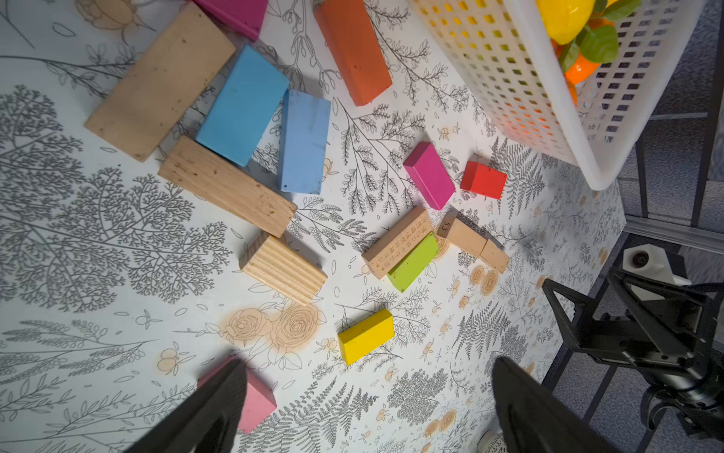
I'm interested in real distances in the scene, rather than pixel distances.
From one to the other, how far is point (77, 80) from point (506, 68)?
0.789 ft

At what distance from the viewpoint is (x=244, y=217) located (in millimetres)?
161

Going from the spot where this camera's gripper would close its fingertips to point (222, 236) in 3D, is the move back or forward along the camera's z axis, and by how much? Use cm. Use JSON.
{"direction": "forward", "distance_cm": 7.5}

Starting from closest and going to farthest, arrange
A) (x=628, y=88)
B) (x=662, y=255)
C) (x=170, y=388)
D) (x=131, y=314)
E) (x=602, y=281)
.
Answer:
(x=131, y=314), (x=170, y=388), (x=628, y=88), (x=662, y=255), (x=602, y=281)

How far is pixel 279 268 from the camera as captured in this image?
183mm

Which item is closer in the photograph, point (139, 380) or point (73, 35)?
point (73, 35)

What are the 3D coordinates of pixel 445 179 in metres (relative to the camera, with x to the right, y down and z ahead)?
(0.078, -0.041, 0.247)

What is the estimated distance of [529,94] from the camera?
0.18m

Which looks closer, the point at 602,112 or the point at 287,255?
the point at 287,255

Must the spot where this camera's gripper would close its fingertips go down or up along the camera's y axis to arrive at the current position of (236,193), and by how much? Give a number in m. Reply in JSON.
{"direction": "up", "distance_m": 0.068}

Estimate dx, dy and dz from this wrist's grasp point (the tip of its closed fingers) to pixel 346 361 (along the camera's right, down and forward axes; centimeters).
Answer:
(-1.9, 7.4, 15.1)

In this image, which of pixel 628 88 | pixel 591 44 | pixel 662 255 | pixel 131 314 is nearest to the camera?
pixel 131 314

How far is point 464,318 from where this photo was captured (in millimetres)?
368

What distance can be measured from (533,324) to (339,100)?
0.56 m

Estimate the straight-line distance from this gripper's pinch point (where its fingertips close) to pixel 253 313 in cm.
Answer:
13.5

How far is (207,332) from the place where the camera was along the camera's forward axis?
183mm

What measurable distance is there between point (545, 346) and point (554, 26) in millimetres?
661

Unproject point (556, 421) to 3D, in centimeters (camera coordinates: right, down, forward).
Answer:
(4.9, 4.7, 6.5)

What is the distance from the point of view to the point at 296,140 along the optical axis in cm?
16.4

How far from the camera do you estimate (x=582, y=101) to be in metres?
0.26

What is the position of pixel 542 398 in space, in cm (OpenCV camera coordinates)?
(5.0, 4.6, 7.2)

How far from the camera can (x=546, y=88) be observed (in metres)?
0.14

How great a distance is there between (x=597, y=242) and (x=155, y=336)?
80.0cm

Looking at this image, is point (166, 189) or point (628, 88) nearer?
point (166, 189)

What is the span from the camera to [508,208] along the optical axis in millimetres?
348

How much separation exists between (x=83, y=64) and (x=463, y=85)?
267 millimetres

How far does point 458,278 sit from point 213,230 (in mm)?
283
